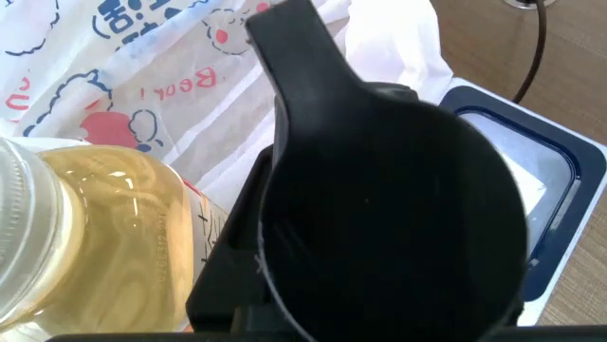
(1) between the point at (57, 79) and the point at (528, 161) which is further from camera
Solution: The point at (57, 79).
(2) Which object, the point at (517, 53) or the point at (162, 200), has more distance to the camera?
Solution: That would be the point at (517, 53).
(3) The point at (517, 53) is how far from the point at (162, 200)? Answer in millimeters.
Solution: About 301mm, straight-line.
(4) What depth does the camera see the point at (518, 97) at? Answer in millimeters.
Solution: Depth: 244mm.
